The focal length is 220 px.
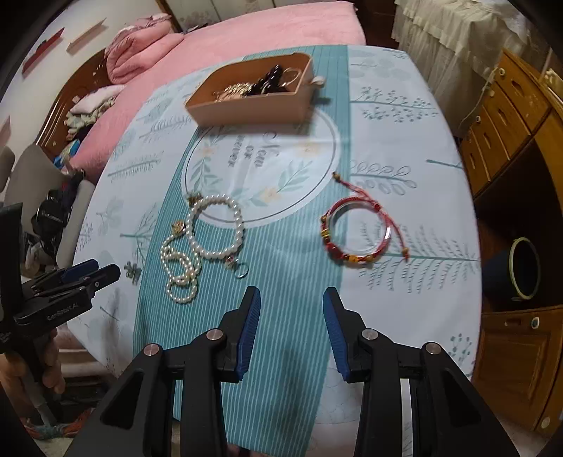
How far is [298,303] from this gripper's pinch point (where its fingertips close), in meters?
0.06

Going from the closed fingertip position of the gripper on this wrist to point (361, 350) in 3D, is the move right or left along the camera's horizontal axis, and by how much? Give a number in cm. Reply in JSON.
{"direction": "right", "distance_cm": 2.6}

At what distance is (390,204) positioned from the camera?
0.19 meters

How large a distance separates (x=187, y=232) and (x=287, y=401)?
0.20m

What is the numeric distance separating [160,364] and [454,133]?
137.3 centimetres

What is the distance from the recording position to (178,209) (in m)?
0.24

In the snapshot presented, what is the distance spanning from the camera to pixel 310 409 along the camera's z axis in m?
0.15

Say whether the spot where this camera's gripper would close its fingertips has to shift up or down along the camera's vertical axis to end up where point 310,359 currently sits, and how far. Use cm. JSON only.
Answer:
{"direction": "down", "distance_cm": 6.3}

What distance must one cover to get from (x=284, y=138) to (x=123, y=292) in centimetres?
29.4

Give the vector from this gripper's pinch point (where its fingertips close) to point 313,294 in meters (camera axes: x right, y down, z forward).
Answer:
(0.018, 0.009, 0.052)

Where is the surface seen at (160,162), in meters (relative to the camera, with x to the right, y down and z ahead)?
(-0.207, -0.126, 0.282)

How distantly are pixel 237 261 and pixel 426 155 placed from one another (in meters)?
0.24

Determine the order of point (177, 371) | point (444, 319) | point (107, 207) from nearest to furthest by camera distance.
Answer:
point (177, 371), point (444, 319), point (107, 207)

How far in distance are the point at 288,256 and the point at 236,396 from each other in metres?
0.15

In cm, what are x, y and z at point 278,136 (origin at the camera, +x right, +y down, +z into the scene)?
(-1.6, -12.9, 24.3)

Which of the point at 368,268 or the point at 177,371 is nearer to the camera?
the point at 177,371

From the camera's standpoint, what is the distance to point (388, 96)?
0.24m

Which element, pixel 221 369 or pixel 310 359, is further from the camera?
pixel 310 359

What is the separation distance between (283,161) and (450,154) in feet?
0.68

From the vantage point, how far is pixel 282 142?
239 millimetres

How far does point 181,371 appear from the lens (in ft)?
0.21

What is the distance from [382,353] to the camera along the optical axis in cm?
6.7

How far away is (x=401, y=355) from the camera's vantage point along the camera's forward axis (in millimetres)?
68

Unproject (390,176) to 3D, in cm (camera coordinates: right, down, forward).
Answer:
(10.3, -6.8, 20.0)

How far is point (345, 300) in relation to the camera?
0.573ft

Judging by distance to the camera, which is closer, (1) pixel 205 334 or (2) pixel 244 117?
(1) pixel 205 334

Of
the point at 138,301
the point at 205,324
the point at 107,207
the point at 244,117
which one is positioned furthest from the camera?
the point at 107,207
